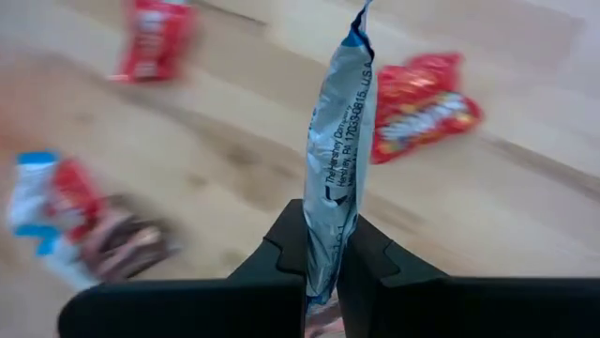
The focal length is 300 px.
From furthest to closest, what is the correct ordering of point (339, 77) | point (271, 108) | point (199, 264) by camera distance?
point (199, 264), point (271, 108), point (339, 77)

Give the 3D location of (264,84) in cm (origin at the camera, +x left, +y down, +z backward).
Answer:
(2.8, -7.0, -25.6)

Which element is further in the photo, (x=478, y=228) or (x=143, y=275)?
(x=143, y=275)

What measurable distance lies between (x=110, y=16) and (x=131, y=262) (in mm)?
235

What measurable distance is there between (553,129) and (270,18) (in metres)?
0.222

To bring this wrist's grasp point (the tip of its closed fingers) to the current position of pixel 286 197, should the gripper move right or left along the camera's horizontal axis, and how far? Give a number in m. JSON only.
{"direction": "left", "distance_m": 0.021}

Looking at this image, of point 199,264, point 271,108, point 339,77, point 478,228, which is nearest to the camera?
point 339,77

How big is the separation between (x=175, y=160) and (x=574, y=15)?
0.318 meters

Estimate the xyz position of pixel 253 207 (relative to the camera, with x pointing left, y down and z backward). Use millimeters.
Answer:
(39, 35, -265)

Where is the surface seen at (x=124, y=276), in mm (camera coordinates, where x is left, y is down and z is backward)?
(163, 102, -284)

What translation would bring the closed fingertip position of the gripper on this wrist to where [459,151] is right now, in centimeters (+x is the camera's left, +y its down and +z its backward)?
(-10.5, -3.0, -11.0)

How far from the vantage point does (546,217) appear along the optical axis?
0.679 ft

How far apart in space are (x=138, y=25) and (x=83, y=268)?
0.243m

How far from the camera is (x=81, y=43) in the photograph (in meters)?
0.305

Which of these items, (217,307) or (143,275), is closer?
(217,307)

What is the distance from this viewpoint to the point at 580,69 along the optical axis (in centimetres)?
19.7

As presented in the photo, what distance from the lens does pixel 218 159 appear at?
271mm

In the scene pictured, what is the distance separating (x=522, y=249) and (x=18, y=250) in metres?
0.498

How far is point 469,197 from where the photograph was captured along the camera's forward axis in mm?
219

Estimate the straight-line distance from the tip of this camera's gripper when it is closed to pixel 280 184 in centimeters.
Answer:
15.0

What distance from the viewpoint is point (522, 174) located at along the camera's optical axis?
209 millimetres

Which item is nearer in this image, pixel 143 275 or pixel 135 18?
pixel 135 18

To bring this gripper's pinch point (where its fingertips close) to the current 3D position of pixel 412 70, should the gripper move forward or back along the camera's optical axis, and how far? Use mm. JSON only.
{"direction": "forward", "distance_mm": 107}

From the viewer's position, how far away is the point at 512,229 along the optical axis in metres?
0.213

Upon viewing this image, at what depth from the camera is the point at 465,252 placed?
0.222 meters

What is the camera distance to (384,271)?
0.061 m

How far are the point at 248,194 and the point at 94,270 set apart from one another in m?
0.180
